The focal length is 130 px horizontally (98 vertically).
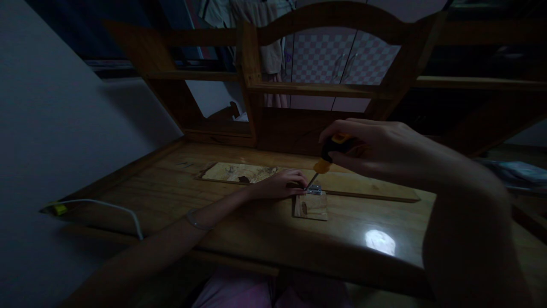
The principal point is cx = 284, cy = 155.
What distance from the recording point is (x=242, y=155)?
1.559 feet

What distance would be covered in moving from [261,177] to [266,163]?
0.09 metres

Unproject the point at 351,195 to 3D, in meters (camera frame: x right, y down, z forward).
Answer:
(0.161, 0.128, 0.317)

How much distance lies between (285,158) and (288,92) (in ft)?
0.86

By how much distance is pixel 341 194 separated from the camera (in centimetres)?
31.7

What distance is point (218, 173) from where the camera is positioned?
1.234 feet

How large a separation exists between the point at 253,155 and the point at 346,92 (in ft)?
1.19

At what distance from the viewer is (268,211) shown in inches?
11.50

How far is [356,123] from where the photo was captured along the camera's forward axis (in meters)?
0.14

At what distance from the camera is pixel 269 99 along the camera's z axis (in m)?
1.02

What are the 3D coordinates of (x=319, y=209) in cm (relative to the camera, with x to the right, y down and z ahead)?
(7.8, 15.9, 29.1)

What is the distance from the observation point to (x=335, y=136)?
16.6 cm

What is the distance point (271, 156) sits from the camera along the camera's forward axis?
479mm

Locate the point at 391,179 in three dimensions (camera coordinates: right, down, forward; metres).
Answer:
(0.094, 0.029, 0.117)

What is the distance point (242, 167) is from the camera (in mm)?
396

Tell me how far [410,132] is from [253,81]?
39.0cm
